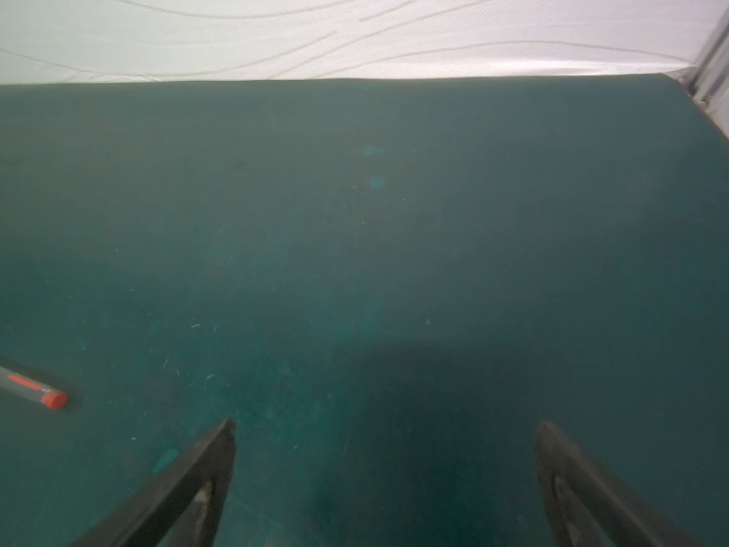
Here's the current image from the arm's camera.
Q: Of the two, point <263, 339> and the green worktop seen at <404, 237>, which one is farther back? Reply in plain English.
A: Between point <263, 339> and the green worktop seen at <404, 237>, the object deeper in the scene is the green worktop seen at <404, 237>.
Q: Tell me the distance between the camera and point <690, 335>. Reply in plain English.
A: The photo places point <690, 335> at a depth of 17.1 cm.
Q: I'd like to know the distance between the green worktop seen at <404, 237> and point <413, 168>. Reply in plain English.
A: Going straight from the green worktop seen at <404, 237> to point <413, 168> covers 7.8 cm.
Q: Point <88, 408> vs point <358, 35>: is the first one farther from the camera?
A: no
